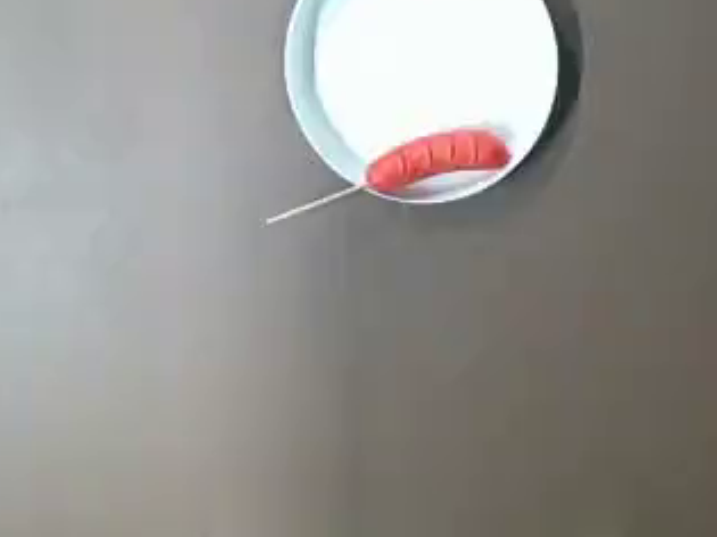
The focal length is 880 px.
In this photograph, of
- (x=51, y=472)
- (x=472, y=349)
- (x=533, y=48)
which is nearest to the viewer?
(x=533, y=48)

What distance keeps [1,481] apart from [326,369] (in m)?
0.296

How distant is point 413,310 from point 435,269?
36mm

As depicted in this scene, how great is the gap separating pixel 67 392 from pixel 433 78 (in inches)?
15.04

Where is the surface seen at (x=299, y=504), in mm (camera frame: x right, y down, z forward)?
(-45, 187, 713)

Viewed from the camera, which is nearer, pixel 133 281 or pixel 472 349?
pixel 472 349

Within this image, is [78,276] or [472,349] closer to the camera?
[472,349]

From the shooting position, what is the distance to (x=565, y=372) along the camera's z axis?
25.27 inches

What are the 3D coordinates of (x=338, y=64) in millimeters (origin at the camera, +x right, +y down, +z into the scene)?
(-13, -142, 618)

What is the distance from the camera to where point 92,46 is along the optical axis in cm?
65.3

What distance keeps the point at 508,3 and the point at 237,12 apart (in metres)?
0.189

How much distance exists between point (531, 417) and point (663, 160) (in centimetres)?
21.5

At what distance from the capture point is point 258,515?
0.723m

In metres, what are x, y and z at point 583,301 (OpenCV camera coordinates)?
(0.164, 0.024, 0.626)

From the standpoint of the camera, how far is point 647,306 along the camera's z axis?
24.27 inches

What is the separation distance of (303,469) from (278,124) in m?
0.270

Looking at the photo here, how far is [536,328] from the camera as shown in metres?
0.638

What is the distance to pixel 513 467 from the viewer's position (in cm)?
66.9

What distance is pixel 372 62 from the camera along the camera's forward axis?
2.010 ft

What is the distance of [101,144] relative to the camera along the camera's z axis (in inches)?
26.42

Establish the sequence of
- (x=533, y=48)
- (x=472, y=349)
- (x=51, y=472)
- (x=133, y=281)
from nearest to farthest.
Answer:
(x=533, y=48), (x=472, y=349), (x=133, y=281), (x=51, y=472)

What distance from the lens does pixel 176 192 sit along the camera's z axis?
26.31 inches

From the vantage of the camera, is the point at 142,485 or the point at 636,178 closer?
the point at 636,178
